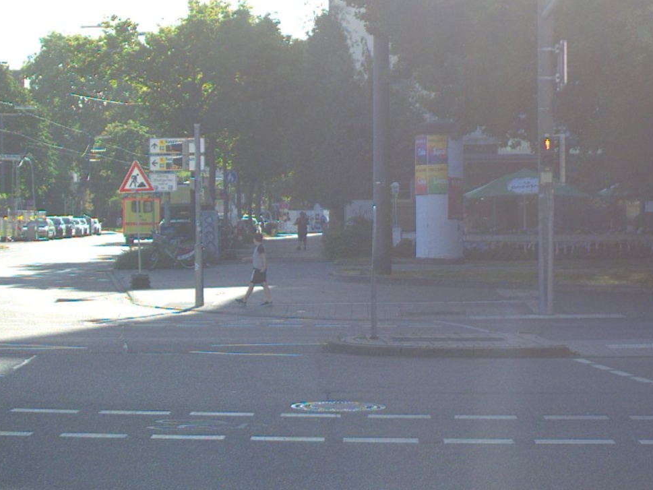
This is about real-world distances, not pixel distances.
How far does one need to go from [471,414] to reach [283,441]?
8.58ft

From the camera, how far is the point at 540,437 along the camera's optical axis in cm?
1683

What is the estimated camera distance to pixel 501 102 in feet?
150

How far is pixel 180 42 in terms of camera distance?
7597cm

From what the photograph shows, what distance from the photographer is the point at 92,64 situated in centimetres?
7900

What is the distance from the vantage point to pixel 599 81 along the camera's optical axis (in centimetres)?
5029

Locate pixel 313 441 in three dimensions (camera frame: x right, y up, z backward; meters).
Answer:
(-0.10, -1.38, -16.33)

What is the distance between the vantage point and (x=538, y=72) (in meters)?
45.4

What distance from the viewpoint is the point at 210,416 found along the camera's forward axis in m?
18.1

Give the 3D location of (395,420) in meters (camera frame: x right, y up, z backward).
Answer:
(0.54, -1.36, -17.93)

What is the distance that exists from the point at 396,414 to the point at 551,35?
27.3 m

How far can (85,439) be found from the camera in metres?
16.2

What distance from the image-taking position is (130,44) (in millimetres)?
77915

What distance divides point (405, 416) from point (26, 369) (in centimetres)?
557

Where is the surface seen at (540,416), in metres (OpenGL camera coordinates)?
(1.70, -1.36, -18.31)
